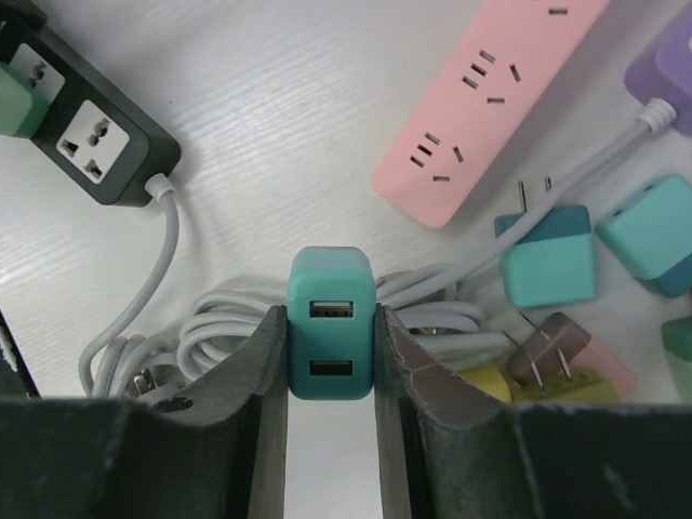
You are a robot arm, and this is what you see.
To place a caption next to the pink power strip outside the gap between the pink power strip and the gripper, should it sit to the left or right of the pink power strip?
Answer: right
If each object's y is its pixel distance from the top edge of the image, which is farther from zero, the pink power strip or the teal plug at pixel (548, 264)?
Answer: the teal plug
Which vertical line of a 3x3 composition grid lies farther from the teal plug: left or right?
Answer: left
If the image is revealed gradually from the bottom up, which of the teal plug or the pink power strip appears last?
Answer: the pink power strip
